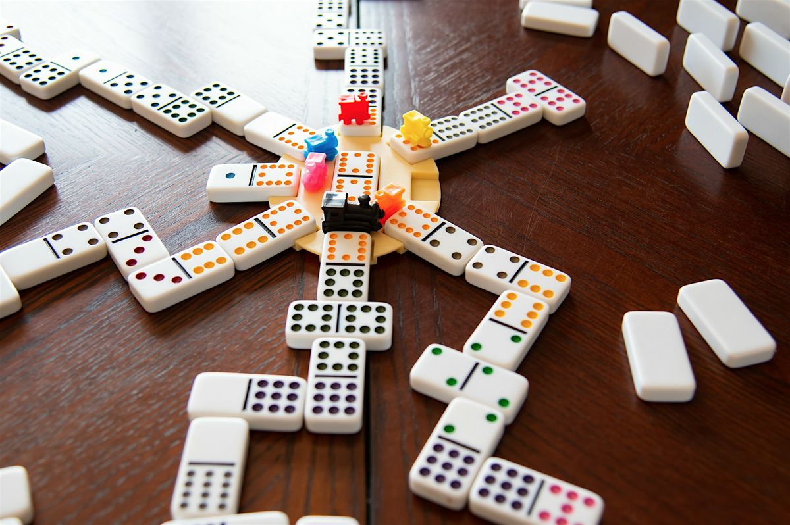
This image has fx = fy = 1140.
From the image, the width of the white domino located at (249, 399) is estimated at 0.023 m.
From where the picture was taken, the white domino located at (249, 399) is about 0.490 m away.
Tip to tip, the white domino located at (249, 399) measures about 0.049 m.
